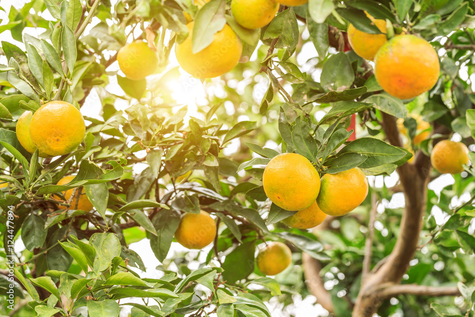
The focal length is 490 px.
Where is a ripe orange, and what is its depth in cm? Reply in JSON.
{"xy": [210, 54], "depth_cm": 49.0}
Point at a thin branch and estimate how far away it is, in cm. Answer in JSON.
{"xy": [369, 238], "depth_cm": 114.9}
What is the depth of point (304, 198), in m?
0.548
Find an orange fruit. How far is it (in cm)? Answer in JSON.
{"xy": [406, 66], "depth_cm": 47.1}
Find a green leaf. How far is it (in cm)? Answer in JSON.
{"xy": [141, 293], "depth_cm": 52.2}
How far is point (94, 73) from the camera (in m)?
0.760
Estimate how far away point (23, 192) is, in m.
0.578
